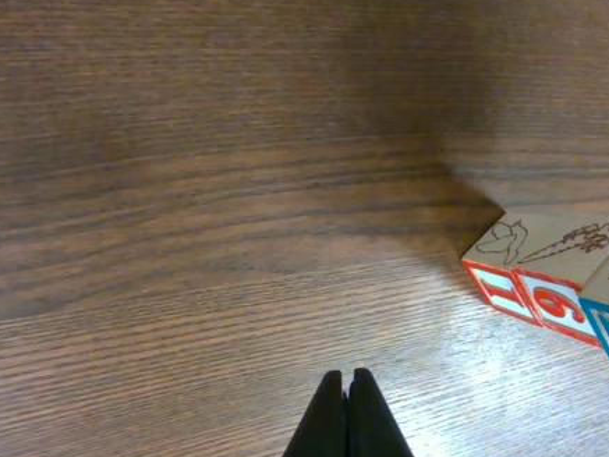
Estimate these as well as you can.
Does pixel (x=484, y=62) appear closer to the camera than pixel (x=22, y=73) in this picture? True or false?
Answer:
False.
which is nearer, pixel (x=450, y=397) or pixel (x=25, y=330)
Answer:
Pixel (x=25, y=330).
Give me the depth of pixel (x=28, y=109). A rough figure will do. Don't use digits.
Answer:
Five inches.
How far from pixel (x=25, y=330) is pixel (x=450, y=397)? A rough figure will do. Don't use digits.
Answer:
Six inches.
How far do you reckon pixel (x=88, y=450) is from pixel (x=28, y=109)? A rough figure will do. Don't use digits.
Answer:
Four inches.
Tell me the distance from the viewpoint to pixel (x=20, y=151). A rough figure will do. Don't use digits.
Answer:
Five inches.
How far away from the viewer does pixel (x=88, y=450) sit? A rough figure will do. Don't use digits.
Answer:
Six inches.
